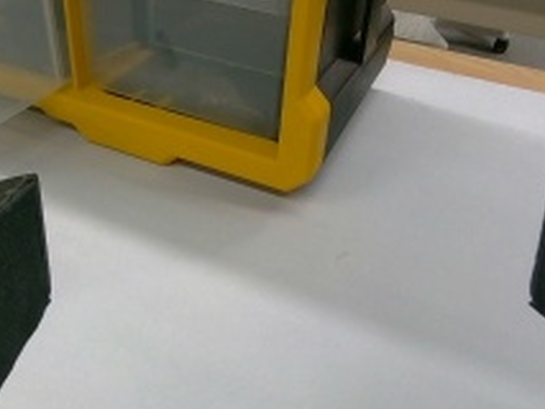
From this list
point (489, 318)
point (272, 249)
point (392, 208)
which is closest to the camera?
point (489, 318)

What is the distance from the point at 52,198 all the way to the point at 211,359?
116 millimetres

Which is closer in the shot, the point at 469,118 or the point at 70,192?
the point at 70,192

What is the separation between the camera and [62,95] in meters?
0.283

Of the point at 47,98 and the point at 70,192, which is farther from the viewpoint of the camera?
the point at 47,98

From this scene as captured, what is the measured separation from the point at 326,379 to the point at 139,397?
62 millimetres

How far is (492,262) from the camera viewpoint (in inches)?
9.57

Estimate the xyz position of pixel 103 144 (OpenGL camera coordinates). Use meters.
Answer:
(-0.090, 0.032, -0.289)

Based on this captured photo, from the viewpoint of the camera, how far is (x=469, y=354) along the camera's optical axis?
0.205 meters

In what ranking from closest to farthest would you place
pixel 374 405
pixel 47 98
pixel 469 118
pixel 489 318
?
pixel 374 405
pixel 489 318
pixel 47 98
pixel 469 118

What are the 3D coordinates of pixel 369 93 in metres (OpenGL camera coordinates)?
(0.062, 0.072, -0.360)

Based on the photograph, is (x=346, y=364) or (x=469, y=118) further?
(x=469, y=118)

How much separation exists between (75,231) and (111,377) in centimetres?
7.7

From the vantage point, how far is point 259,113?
10.10 inches

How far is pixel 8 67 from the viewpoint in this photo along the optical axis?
246mm

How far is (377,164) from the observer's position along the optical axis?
295 mm

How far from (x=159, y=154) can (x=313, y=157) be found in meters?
0.080

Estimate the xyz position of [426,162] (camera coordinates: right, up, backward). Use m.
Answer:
(0.081, 0.023, -0.301)

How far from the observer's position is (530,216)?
270 mm

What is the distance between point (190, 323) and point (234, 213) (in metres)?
0.066

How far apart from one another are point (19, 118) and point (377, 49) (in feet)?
0.683

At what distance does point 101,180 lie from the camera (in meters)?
0.269

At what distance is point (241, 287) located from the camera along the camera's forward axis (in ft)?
0.724
